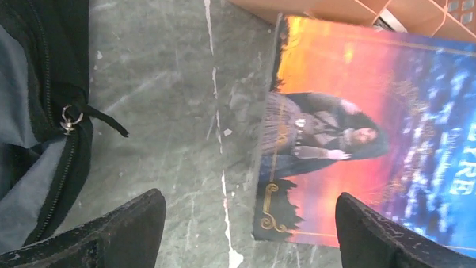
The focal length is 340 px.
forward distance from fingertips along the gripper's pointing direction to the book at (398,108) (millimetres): 86
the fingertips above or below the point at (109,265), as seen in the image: above
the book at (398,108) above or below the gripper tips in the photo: above
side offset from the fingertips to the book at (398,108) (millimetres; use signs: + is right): +94
